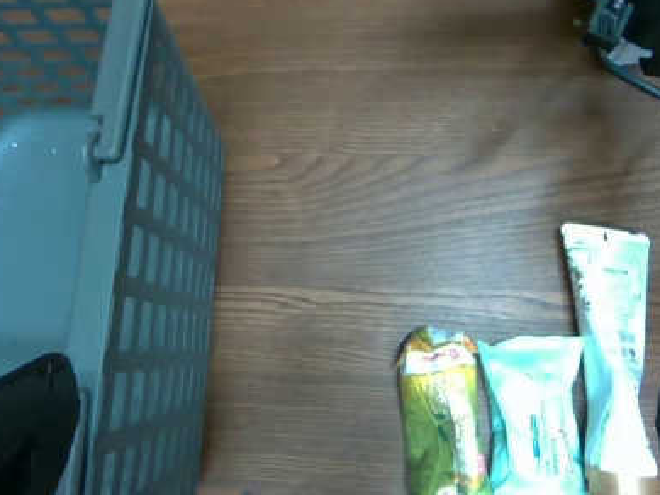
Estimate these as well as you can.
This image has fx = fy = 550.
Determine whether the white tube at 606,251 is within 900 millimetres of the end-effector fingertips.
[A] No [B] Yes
B
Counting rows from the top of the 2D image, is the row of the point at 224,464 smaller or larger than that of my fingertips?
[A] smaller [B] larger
B
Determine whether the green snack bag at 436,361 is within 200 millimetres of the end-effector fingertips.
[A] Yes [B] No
B
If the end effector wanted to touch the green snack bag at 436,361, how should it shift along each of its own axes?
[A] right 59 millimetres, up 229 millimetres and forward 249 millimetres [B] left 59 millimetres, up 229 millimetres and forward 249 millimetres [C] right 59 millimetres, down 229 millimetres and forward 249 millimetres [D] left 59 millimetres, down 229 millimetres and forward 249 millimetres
C
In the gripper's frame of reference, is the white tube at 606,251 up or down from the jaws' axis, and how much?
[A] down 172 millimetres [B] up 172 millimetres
A
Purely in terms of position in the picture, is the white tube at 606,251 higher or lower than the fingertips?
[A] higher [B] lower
A
